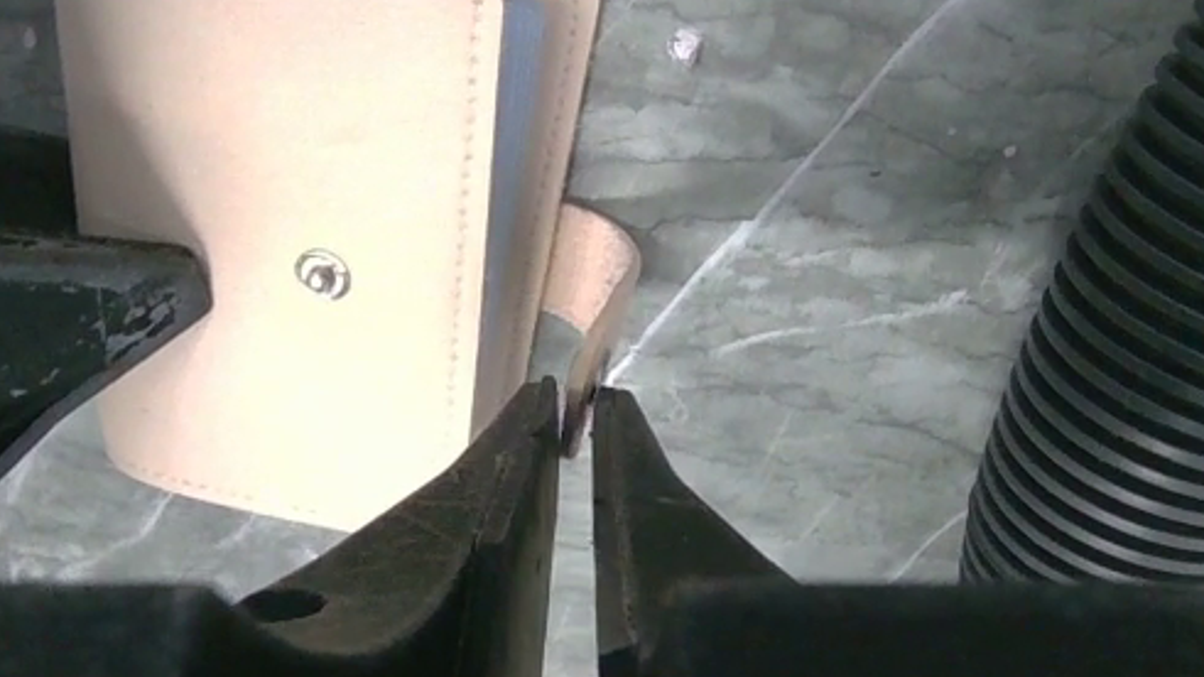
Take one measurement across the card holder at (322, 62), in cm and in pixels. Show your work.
Actual size ≈ 7.7 cm
Edges: (83, 216), (565, 164)
Size in the image = √((565 − 83)² + (216 − 164)²) = 485 px
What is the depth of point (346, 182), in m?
0.156
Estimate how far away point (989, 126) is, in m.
0.174
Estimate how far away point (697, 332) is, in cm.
19.8
